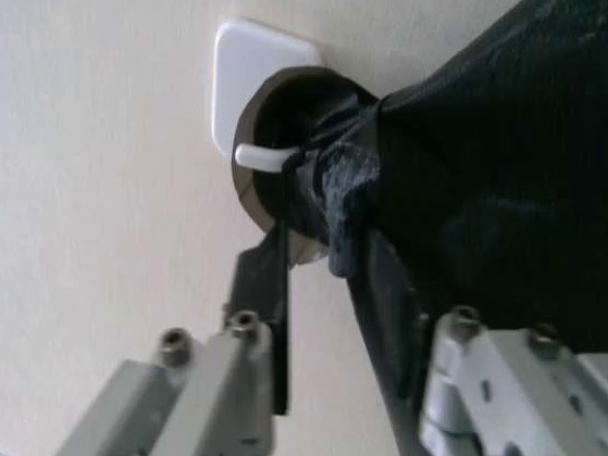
* **sensor-to-spot at [46, 334] distance (inches):** 12.2
* **the spot at [306, 317] farther than the spot at [207, 88] by (inches):** 1.8
* **far object the spot at [129, 222] vs the spot at [228, 20]:** spot at [129, 222]
* **distance from camera to the spot at [285, 38] (inches):** 6.6
* **Euclidean the spot at [214, 14]–the spot at [228, 20] (inches):** 0.3
* **the spot at [214, 14] depth from viewpoint (inches):** 6.6
* **distance between the spot at [306, 317] and the spot at [46, 334] (inches):** 10.2
